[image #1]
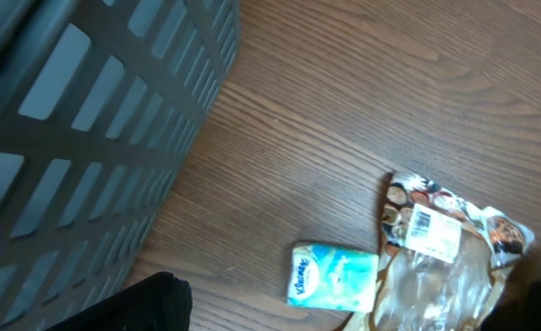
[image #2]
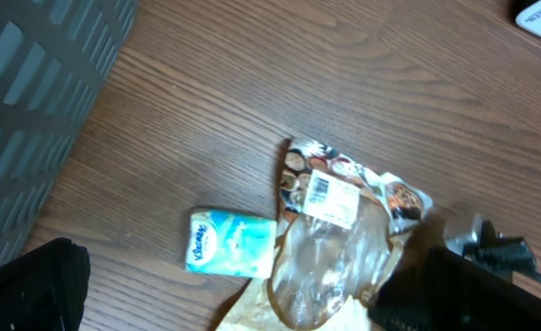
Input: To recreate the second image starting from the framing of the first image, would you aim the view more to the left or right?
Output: right
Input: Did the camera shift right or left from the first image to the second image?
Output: right
